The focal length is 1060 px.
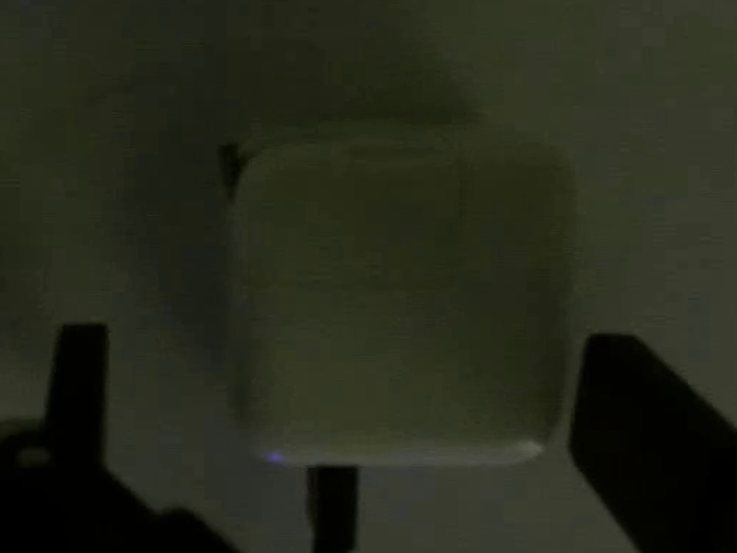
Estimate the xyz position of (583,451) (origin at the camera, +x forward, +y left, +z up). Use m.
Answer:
(0.174, -0.032, -0.027)

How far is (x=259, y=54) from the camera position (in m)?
0.158

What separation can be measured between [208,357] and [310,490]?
2.7 centimetres

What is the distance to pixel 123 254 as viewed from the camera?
0.531 feet

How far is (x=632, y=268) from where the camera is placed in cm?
17.8

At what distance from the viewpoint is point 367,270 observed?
0.137 metres

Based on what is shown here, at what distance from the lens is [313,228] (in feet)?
0.442

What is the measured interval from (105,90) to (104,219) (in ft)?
0.066

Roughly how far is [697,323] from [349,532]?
6.5 centimetres

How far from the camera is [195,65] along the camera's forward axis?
15.7 cm

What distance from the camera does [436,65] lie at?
16.4cm

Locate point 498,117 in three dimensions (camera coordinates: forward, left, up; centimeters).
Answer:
(16.8, -1.9, 2.4)

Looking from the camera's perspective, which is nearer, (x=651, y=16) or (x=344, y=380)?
(x=344, y=380)

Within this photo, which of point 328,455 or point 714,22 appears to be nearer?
point 328,455

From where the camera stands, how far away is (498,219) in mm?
139

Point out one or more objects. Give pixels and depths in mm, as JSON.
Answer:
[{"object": "small whitish rounded-square charger plug", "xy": [400, 300], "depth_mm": 138}]

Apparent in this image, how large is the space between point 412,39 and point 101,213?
5.4 centimetres
